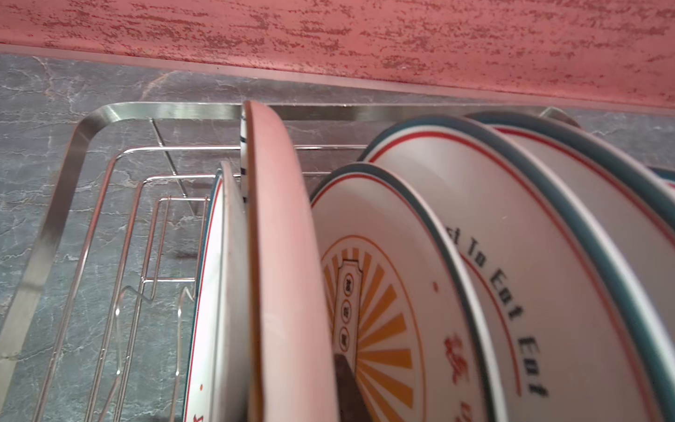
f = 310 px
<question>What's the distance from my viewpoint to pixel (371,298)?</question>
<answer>About 0.138 m from the camera.</answer>
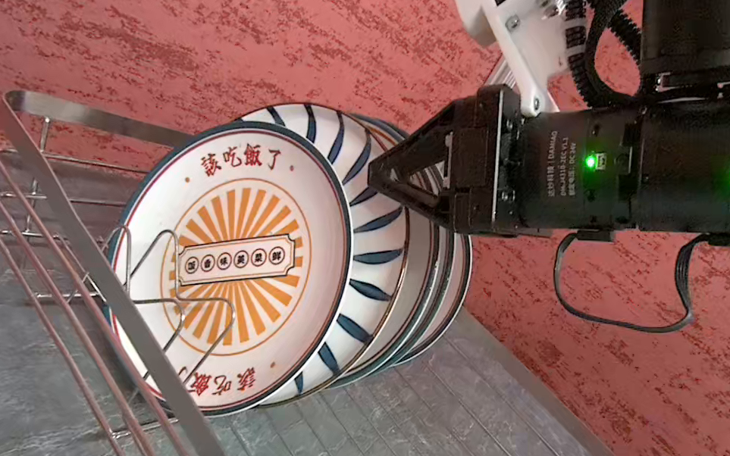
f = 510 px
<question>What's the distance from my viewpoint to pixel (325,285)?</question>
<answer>About 0.304 m from the camera.</answer>
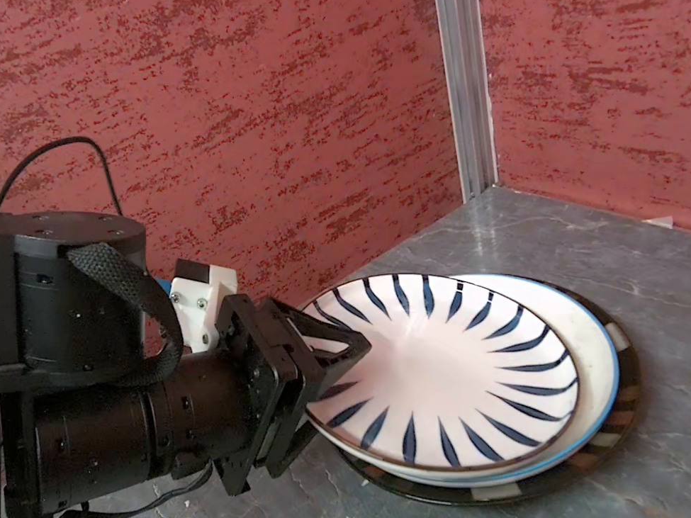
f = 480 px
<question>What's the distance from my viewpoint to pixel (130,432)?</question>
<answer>About 0.201 m from the camera.</answer>
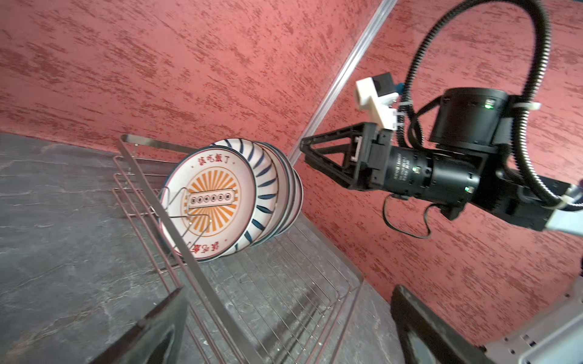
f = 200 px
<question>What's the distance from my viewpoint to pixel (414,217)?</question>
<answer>About 0.699 m from the camera.</answer>
